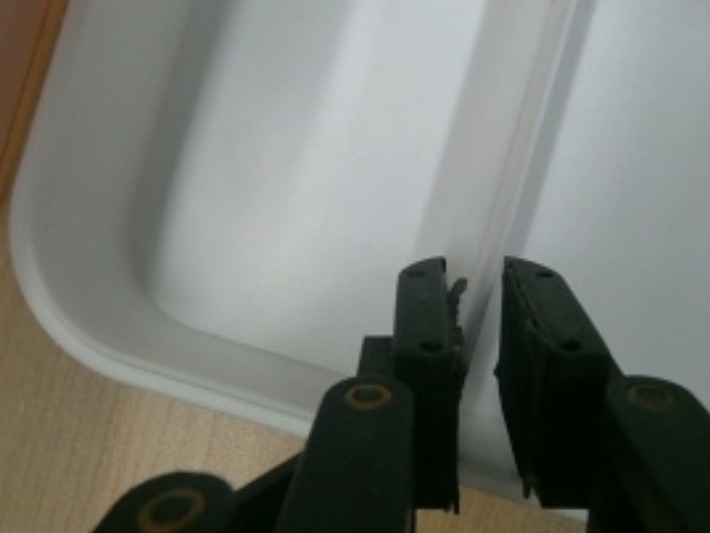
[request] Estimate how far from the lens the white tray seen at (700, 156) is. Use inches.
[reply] roughly 4.5 inches
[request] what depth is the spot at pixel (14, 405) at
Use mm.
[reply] roughly 131 millimeters
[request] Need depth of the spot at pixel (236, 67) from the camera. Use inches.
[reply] roughly 5.0 inches
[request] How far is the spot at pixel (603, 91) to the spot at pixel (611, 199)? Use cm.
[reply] roughly 2.3 centimeters
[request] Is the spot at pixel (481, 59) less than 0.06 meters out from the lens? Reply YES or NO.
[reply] NO
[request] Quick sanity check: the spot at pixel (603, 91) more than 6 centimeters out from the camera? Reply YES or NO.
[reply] YES
